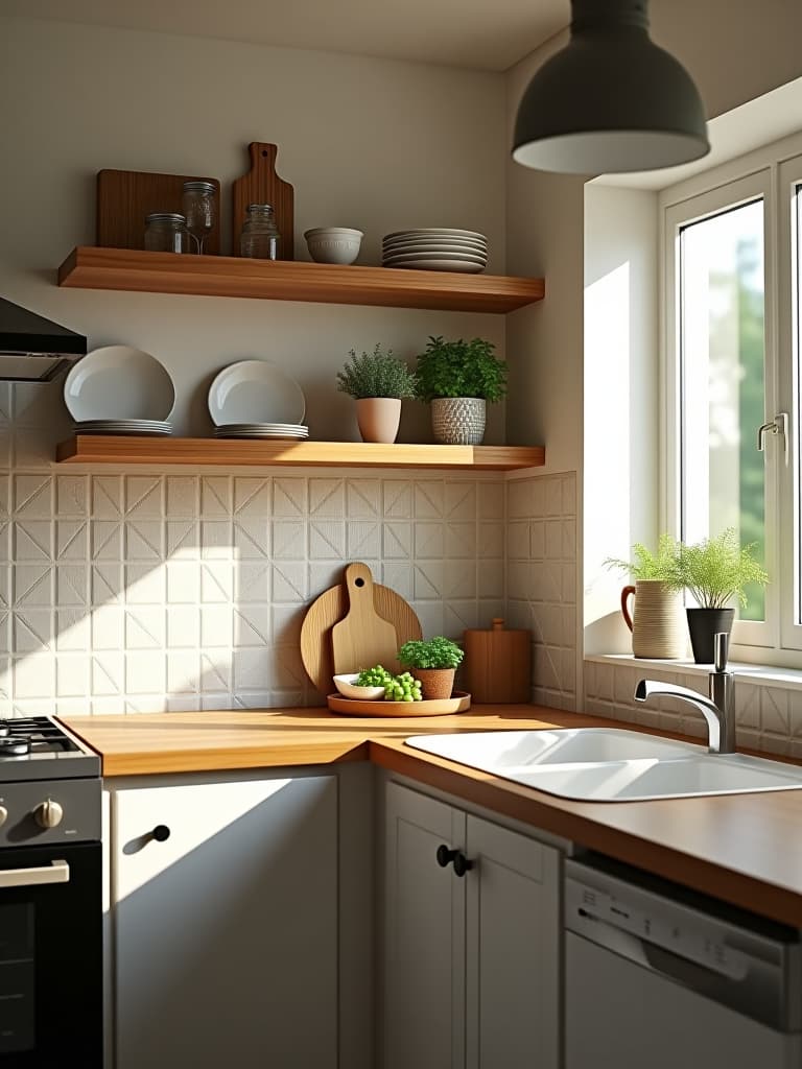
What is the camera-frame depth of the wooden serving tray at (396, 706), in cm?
316.0
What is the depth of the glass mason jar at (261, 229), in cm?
317.6
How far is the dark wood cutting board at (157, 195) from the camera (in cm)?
317.8
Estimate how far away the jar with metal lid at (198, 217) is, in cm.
317.2
